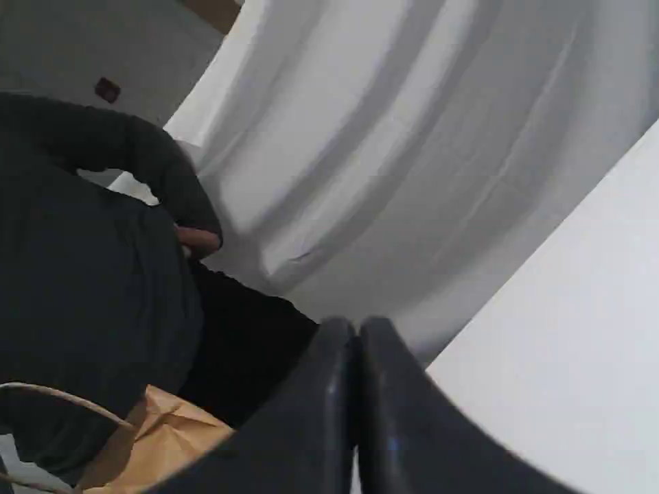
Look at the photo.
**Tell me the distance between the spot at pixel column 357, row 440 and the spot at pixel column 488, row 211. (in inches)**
About 46.3 inches apart.

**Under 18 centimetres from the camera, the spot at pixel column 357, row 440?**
Yes

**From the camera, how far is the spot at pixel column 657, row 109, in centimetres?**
117.4 centimetres, roughly.

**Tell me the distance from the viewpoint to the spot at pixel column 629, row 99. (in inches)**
Roughly 45.7 inches.

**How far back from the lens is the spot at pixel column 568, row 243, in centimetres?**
Somewhere near 63.2 centimetres.

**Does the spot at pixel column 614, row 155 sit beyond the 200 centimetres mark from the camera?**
No

